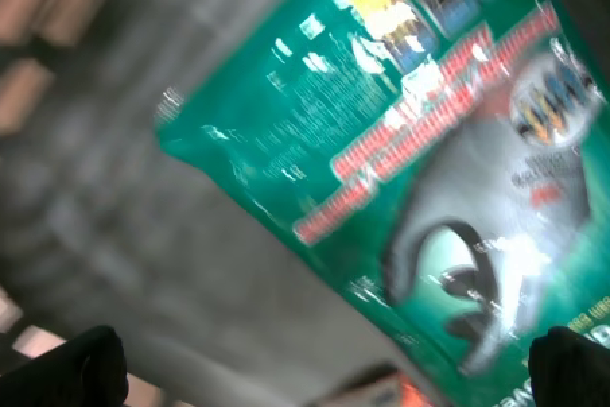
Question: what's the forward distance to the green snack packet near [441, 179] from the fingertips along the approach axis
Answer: 8.5 cm ahead.

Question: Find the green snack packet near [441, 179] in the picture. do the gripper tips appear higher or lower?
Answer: The gripper tips are lower in the picture.

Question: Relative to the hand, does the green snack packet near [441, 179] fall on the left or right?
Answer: Right, that's it.

